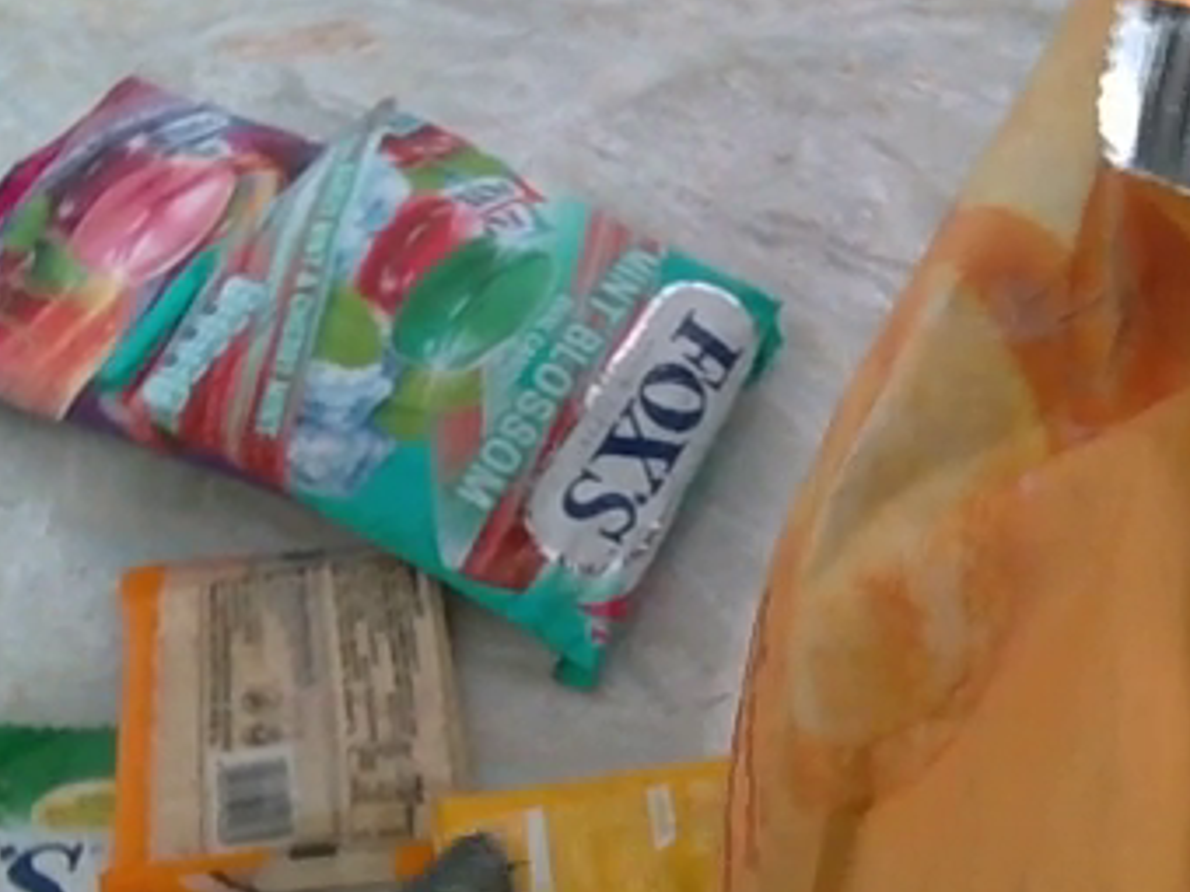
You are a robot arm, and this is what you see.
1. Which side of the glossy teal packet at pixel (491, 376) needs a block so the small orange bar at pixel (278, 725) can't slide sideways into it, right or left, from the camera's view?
left
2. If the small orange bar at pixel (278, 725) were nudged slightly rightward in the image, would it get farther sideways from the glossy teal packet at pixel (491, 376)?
no
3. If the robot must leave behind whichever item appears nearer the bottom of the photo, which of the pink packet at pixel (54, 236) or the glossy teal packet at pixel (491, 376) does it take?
the pink packet
